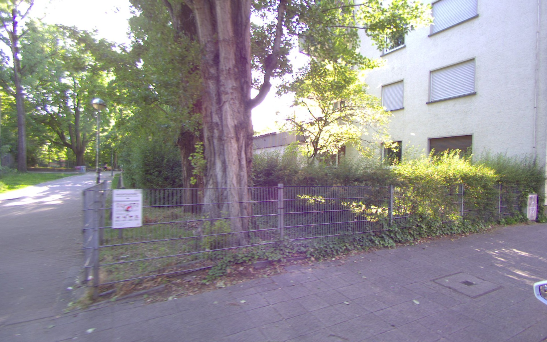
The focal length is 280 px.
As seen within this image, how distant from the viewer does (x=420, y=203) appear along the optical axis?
585 centimetres

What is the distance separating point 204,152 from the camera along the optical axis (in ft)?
16.3

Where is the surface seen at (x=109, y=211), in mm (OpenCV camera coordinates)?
(-1841, 412, 3108)

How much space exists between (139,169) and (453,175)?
9.86m

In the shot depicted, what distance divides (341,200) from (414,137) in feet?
30.0

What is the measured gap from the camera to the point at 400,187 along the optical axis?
551cm

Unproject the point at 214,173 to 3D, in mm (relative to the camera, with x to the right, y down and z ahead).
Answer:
(-1051, 12, 4843)

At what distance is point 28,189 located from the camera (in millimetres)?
14131

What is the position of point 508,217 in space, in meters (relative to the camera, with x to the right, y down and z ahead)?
(6.55, 1.21, 7.88)

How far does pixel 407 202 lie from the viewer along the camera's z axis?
5879 mm

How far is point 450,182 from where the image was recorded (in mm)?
6570

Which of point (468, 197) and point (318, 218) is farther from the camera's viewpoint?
point (468, 197)

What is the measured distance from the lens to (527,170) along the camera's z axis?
8.60m

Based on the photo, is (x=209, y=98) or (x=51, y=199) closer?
(x=209, y=98)

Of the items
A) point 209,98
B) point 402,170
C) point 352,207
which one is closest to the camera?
point 209,98

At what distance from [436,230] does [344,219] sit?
252 centimetres

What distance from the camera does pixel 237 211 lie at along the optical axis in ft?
15.3

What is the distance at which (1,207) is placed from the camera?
849cm

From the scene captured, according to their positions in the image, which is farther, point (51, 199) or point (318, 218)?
point (51, 199)

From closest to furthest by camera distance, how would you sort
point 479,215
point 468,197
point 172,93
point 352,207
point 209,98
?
point 209,98, point 172,93, point 352,207, point 468,197, point 479,215

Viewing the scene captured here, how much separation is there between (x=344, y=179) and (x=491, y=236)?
370 cm

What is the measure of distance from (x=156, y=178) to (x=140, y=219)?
290cm

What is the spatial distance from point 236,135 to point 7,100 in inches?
1808
